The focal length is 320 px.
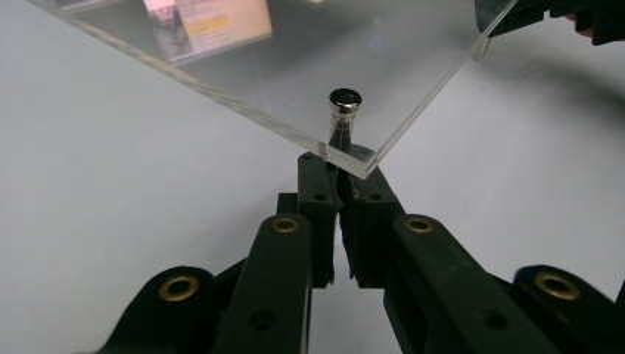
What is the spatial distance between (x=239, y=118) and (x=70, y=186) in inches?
3.10

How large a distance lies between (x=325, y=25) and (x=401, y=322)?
0.731 feet

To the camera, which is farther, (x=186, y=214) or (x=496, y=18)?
(x=496, y=18)

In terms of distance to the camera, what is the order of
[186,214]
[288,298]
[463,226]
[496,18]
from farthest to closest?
[496,18]
[463,226]
[186,214]
[288,298]

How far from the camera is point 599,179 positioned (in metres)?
0.197

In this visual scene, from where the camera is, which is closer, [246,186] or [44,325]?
[44,325]

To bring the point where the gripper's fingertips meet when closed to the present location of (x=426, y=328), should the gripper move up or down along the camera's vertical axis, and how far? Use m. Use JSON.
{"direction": "down", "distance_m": 0.029}

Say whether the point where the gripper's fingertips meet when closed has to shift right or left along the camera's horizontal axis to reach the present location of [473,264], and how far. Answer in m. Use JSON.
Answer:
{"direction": "right", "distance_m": 0.022}

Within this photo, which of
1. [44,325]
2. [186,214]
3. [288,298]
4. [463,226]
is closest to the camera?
[288,298]

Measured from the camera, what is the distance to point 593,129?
230 mm

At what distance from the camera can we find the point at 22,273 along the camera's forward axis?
0.106 metres

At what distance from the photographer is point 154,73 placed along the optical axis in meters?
0.175

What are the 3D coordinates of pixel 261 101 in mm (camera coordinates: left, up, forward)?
(28, 41, 174)

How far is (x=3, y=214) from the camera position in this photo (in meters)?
0.116

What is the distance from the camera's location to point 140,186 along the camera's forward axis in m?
0.133

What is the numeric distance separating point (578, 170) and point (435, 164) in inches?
4.00

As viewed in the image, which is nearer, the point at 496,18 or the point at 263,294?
the point at 263,294

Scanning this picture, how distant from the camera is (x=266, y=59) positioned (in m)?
0.198

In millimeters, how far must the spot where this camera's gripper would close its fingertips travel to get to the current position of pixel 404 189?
61

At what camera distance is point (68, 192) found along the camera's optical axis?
12.6 cm

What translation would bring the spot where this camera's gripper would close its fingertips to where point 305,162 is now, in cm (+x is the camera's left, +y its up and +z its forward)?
(1.2, 0.6, -1.2)

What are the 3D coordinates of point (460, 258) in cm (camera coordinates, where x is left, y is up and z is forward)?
(-3.0, -1.6, 6.4)

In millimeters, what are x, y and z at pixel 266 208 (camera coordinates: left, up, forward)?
(20, -14, 139)

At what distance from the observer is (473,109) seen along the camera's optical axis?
214mm

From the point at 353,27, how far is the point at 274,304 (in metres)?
0.239

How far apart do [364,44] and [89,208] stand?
20.0cm

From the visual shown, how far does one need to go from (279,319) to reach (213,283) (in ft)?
0.059
